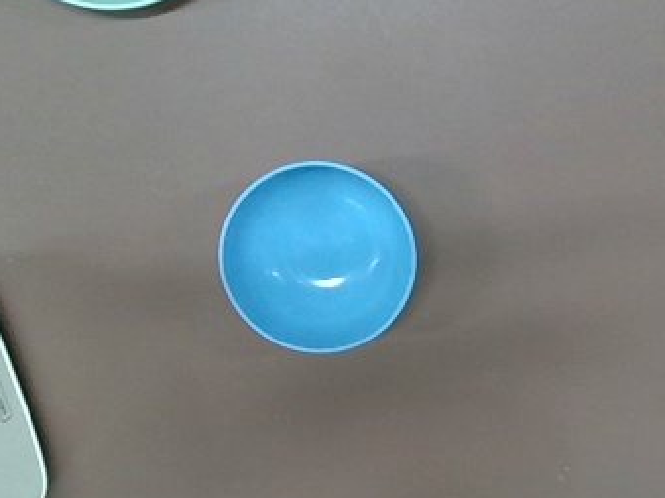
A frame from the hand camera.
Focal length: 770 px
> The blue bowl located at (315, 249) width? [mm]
~136 mm
